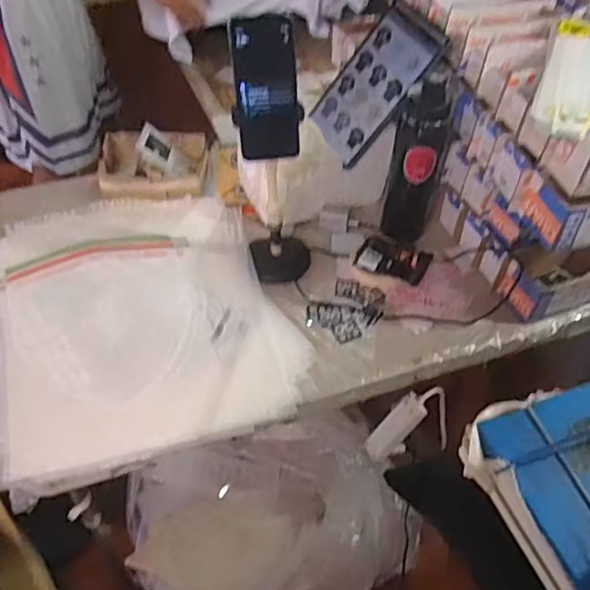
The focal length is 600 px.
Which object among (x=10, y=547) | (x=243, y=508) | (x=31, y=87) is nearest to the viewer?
(x=10, y=547)

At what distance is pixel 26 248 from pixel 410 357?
656mm

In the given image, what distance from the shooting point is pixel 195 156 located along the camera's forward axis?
3.719 feet

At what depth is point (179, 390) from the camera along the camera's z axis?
819mm

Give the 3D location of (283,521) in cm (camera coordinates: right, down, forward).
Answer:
(-2.1, 42.3, 108.7)

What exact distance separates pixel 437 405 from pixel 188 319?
435mm

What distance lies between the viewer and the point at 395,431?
943 millimetres

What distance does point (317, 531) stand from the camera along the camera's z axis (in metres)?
1.041

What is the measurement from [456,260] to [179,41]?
0.954 metres

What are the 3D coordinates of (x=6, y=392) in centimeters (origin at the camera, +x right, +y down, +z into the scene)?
(-38.7, 13.3, 81.9)

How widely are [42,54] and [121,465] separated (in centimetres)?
116.6

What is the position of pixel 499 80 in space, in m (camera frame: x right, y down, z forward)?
(0.293, -0.305, 0.868)

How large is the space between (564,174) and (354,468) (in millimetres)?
597

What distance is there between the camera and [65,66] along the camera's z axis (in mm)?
1581

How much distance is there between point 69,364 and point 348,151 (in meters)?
0.563

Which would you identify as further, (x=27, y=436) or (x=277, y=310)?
(x=277, y=310)

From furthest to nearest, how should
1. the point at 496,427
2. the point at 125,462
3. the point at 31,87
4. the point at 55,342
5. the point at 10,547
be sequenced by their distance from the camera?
the point at 31,87, the point at 10,547, the point at 55,342, the point at 125,462, the point at 496,427

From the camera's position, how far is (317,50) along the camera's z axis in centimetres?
153.9

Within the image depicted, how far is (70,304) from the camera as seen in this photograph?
93.6 centimetres

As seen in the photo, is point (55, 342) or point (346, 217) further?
point (346, 217)

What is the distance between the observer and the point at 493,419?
513 mm

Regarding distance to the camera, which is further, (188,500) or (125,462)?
(188,500)

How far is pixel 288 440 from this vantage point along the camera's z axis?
120.9 cm
